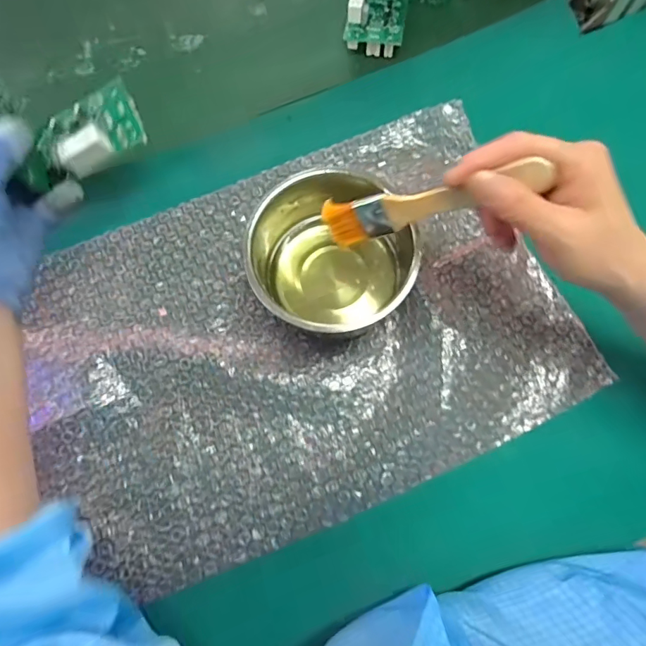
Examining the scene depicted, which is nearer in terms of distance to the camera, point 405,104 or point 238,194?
point 238,194

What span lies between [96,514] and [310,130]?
0.429 m

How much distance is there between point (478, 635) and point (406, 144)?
14.84 inches

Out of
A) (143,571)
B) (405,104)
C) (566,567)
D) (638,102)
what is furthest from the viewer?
(638,102)

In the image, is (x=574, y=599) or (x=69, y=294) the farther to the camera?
(x=69, y=294)

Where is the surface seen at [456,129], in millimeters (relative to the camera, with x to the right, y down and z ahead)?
(121, -175, 397)

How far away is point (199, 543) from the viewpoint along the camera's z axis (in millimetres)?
324

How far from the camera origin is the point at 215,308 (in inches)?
14.72

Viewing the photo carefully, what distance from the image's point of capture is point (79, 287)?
1.272ft

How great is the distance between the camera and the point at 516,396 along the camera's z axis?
34.1 cm

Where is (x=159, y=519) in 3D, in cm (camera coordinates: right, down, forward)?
(-12.1, 14.6, 33.0)

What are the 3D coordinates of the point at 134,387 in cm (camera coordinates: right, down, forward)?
(-15.0, 5.2, 35.4)

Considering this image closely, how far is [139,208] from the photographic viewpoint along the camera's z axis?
1.613ft

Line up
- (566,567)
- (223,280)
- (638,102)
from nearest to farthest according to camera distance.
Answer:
(566,567)
(223,280)
(638,102)

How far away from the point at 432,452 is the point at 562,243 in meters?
0.173

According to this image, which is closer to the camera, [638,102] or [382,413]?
[382,413]

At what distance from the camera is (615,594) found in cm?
23.5

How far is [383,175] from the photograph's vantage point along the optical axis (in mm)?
398

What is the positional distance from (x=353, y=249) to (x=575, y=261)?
0.174 meters

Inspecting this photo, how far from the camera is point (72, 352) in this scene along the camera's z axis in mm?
361

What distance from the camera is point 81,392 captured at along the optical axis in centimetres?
34.5

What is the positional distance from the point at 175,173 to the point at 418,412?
37.5 cm

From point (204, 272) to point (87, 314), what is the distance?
0.345 ft
